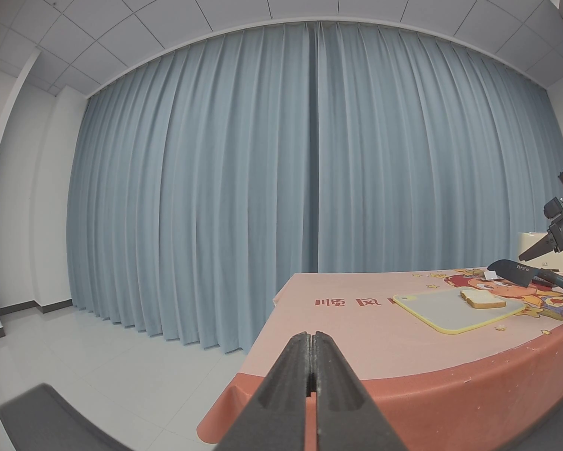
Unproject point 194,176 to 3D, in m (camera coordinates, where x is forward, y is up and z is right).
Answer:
(1.393, 0.372, -0.657)

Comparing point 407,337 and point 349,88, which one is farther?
point 349,88

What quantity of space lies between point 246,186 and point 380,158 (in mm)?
914

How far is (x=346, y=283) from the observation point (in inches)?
21.53

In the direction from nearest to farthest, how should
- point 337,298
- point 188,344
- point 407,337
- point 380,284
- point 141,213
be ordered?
point 407,337 < point 337,298 < point 380,284 < point 188,344 < point 141,213

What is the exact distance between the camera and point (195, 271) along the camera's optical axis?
1.343 meters

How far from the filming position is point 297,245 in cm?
119.8

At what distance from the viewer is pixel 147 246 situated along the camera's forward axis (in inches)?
57.57

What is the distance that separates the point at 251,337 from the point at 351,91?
76.04 inches

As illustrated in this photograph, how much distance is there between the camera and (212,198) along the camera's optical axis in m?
1.395

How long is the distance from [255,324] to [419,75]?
2.333 meters

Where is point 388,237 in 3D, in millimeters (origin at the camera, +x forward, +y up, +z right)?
(1118, -72, 685)

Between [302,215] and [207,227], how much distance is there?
0.701m

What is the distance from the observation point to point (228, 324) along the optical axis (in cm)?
130.2

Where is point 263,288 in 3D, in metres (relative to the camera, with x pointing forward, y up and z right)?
(1.271, -0.426, -0.126)

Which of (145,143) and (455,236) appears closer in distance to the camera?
(455,236)

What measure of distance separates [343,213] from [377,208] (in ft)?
0.751

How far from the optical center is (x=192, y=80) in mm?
1477

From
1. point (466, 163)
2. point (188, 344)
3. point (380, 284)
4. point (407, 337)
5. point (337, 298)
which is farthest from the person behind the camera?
point (188, 344)

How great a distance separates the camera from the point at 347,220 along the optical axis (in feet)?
3.822

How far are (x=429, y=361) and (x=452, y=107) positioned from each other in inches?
71.82

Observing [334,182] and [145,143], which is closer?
[334,182]

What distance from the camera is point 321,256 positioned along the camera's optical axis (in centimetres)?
115.0
